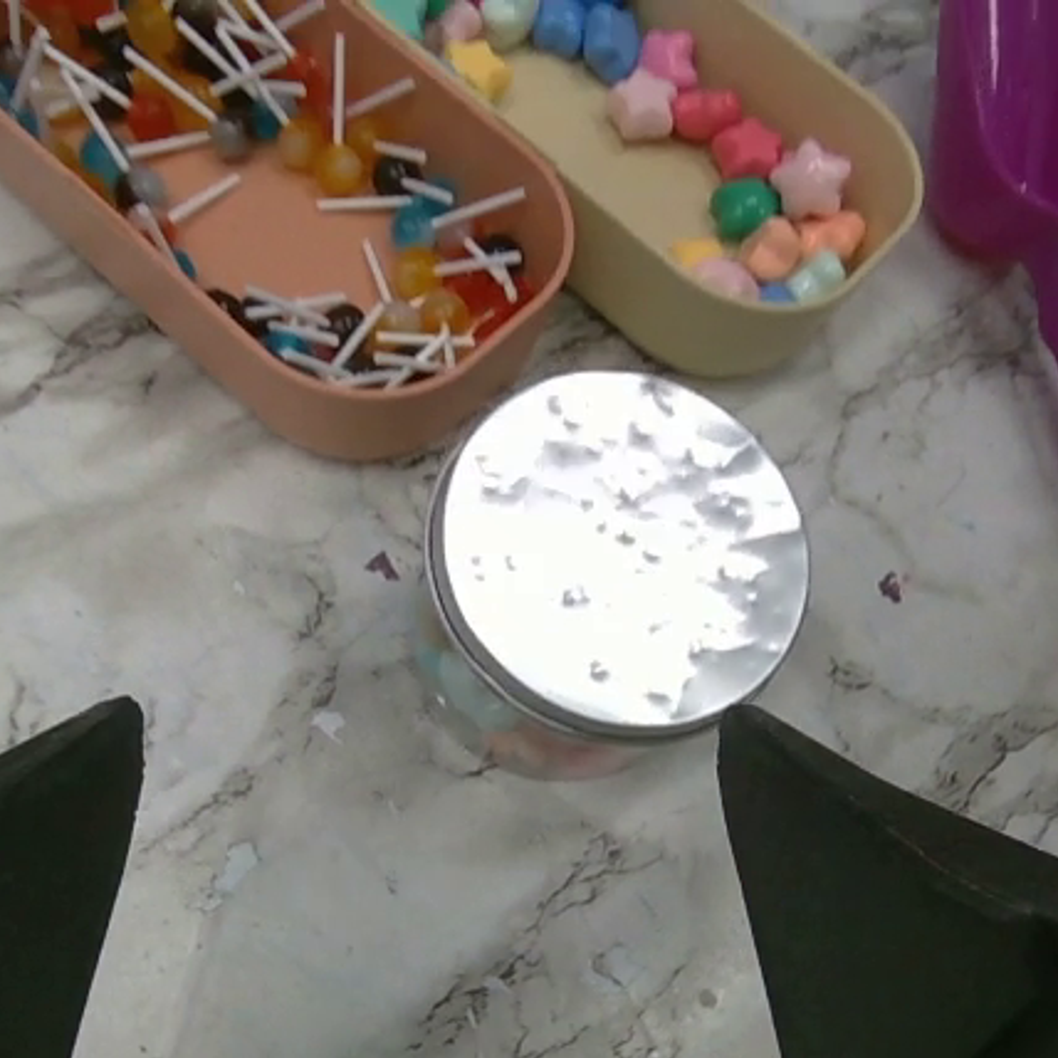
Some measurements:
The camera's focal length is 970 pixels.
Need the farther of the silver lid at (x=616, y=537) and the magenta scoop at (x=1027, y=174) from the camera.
magenta scoop
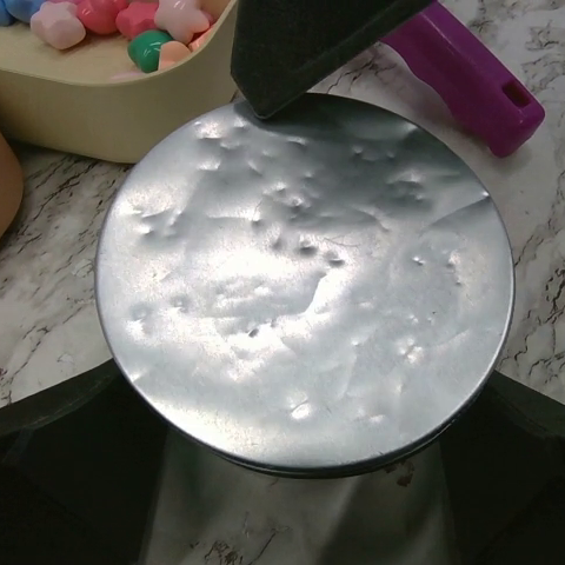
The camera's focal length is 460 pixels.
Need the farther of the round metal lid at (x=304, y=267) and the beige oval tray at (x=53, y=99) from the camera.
beige oval tray
